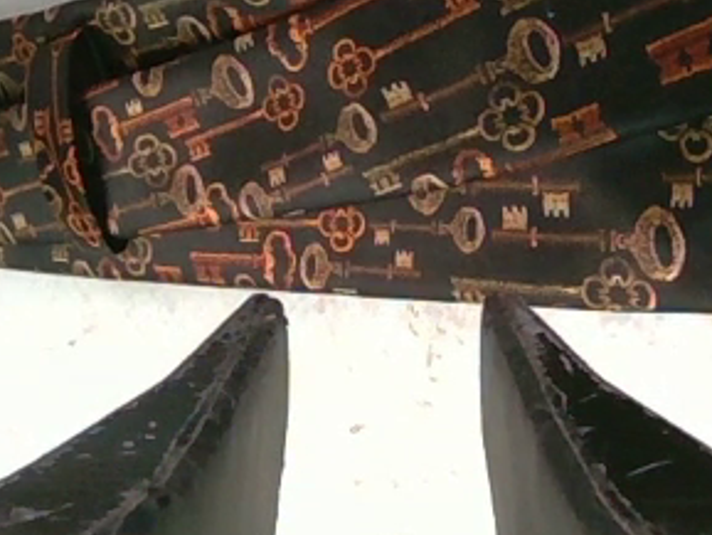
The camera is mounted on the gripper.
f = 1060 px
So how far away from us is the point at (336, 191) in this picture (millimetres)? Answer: 193
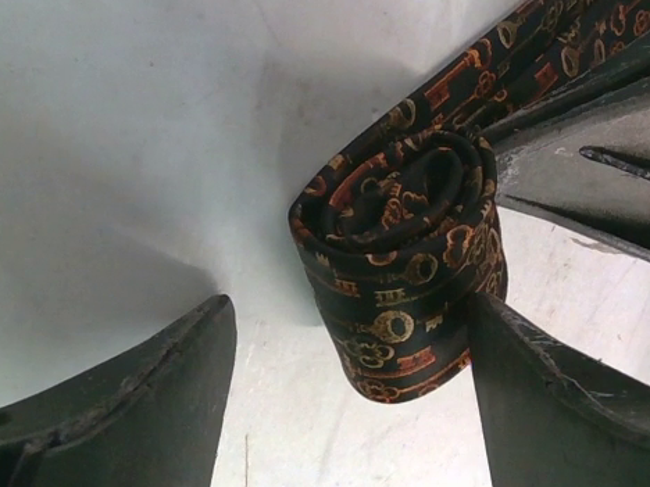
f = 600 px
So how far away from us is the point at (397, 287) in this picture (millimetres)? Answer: 138
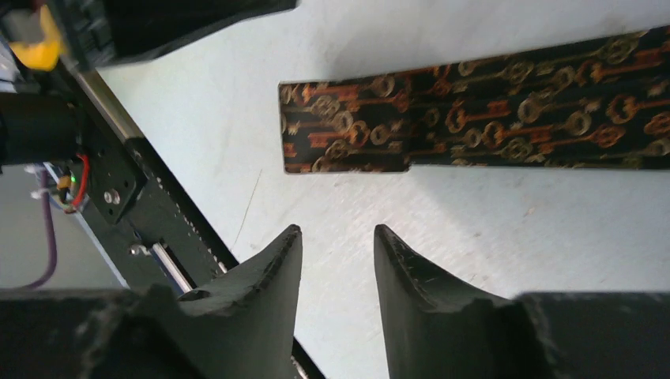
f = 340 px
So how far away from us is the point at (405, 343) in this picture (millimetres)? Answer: 76
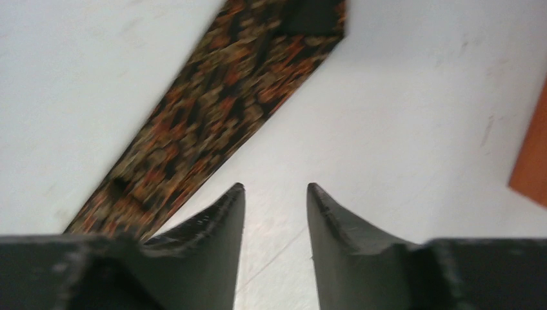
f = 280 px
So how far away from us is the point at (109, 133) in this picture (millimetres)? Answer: 229
